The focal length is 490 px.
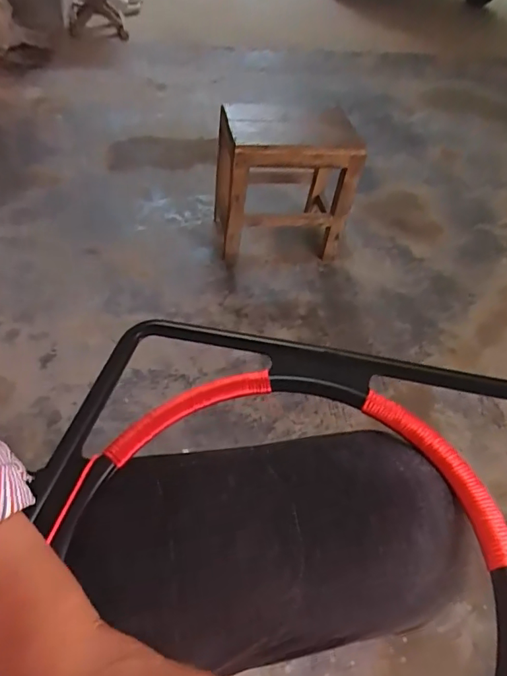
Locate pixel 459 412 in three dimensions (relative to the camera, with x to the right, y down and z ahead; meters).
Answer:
(0.398, 0.145, 0.939)

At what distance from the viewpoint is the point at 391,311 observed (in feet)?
3.514

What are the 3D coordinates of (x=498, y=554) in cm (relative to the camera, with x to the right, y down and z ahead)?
(13.6, 12.0, 27.0)

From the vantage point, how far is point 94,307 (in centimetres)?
100.8

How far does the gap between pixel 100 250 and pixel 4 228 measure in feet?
0.791

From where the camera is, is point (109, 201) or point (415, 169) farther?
point (415, 169)

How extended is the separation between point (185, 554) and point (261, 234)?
0.934m

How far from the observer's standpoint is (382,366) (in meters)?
0.351

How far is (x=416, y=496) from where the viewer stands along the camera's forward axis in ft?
0.932

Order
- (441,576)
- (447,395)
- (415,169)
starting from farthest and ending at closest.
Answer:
1. (415,169)
2. (447,395)
3. (441,576)

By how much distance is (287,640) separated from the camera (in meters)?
0.292

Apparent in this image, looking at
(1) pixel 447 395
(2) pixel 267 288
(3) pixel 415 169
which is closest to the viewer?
(1) pixel 447 395

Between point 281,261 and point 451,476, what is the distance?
938 mm

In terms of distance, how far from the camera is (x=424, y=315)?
106.8 centimetres

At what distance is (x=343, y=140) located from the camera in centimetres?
96.1

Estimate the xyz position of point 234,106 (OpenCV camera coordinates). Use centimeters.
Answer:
(-3.9, -47.4, 99.5)

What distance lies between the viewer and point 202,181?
50.72 inches

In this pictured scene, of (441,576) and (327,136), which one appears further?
(327,136)

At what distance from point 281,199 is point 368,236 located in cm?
27.5

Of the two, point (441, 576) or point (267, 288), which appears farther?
point (267, 288)

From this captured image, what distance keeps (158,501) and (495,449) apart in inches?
29.85

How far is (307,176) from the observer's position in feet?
3.896

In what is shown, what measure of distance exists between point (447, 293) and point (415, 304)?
0.343 feet
